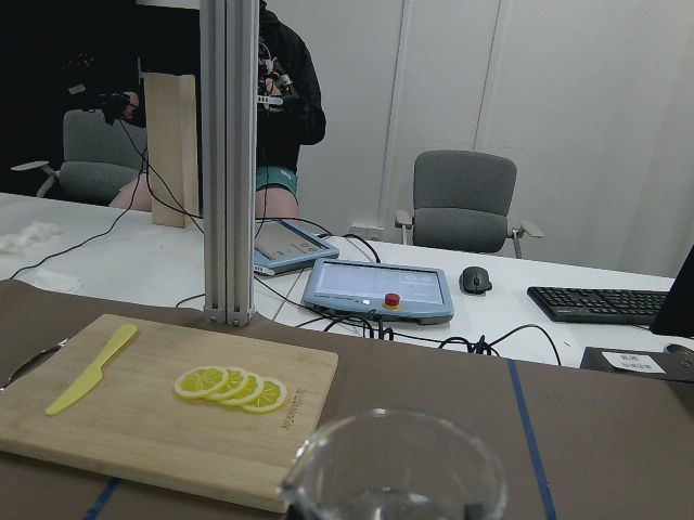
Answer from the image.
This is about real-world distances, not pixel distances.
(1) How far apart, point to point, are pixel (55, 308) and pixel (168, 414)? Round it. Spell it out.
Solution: Thirty-three centimetres
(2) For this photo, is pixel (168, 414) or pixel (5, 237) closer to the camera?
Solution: Pixel (168, 414)
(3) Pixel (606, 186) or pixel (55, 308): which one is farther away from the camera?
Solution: Pixel (606, 186)
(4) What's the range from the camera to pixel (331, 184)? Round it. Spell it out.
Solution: Two hundred sixty-four centimetres
